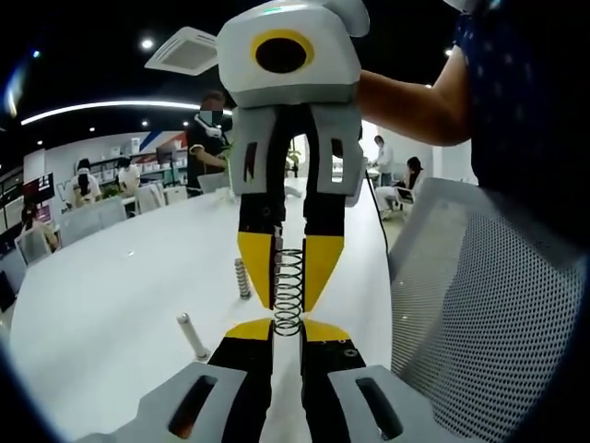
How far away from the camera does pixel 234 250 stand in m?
0.404

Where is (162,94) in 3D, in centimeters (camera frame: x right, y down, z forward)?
(-258.4, -271.4, 257.5)

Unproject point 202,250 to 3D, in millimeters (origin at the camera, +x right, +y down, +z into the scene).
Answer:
(-201, 48, 411)

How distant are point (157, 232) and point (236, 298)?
50.3 cm

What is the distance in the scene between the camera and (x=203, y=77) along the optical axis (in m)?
2.580

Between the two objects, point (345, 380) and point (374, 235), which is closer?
point (345, 380)

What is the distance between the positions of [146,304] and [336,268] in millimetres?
318

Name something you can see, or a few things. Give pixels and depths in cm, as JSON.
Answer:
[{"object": "spring", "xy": [287, 289], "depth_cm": 11.4}]

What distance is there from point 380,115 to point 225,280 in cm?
33.2

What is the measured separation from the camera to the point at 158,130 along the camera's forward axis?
349.8cm

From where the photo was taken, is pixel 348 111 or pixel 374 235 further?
pixel 374 235

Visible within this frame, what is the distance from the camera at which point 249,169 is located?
0.111m

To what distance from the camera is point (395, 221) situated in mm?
2736

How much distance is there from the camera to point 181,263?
1.155ft

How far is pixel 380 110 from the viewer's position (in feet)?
0.641

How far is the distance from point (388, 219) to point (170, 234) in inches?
118.45

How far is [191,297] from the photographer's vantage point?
249mm

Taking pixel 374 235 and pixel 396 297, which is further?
pixel 374 235
